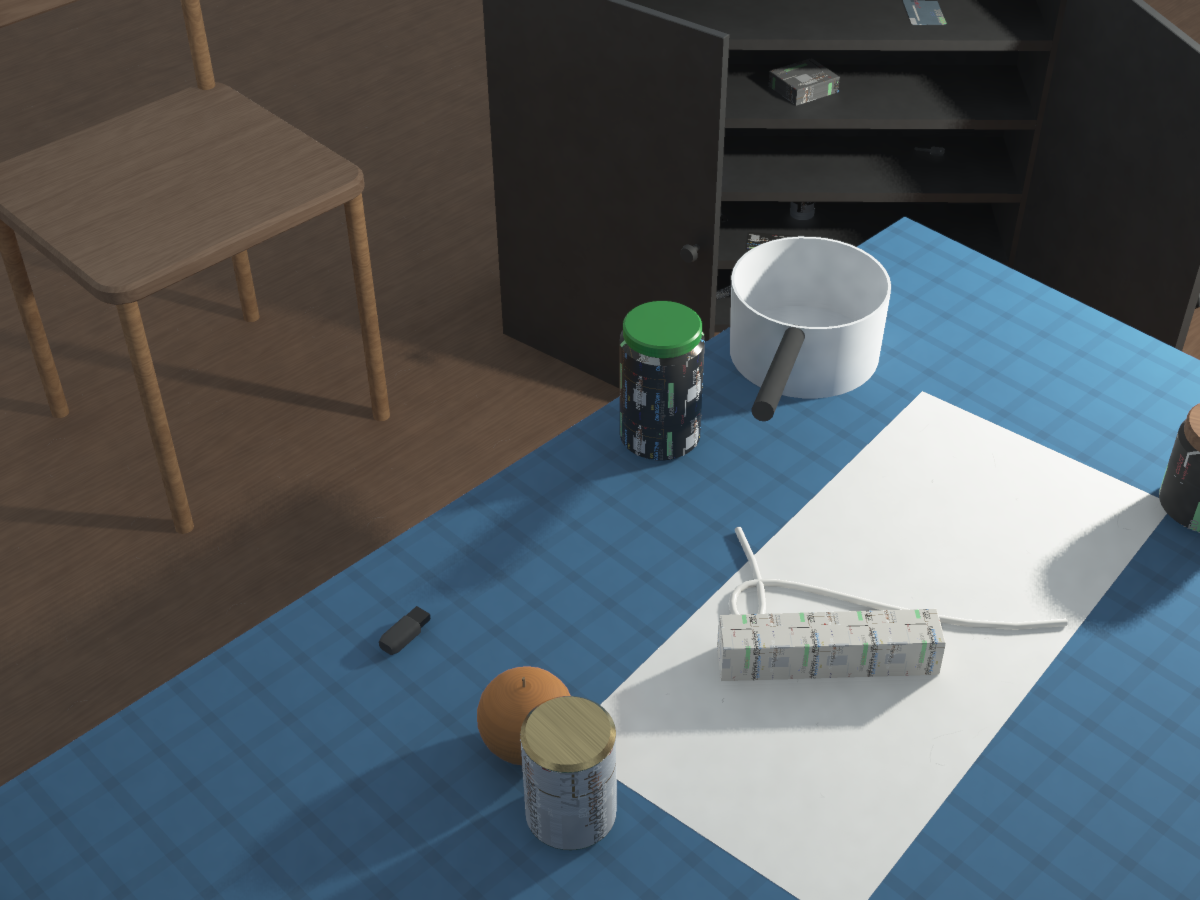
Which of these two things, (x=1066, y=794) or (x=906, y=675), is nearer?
(x=1066, y=794)

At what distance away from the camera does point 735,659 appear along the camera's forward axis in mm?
1358

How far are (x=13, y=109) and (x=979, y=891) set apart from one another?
9.400ft

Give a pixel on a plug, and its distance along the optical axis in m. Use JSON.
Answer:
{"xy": [404, 631], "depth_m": 1.406}

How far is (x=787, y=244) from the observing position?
1.733 m

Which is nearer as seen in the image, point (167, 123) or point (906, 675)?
point (906, 675)

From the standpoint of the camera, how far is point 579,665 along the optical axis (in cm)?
139.4

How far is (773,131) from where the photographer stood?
268.5cm

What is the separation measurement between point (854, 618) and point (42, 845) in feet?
2.314

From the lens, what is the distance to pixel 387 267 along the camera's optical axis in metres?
2.907

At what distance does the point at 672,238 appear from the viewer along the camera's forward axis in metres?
2.357

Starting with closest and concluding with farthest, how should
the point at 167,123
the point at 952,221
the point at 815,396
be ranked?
1. the point at 815,396
2. the point at 167,123
3. the point at 952,221

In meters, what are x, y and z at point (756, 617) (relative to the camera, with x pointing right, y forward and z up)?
(0.138, 1.377, -0.148)

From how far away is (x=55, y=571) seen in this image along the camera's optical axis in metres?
2.323

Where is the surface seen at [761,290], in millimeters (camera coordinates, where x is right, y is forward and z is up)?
(182, 1759, 180)

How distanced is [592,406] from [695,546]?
1112 mm

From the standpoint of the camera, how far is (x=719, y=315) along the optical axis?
275.8 centimetres

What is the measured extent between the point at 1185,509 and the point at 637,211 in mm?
1093
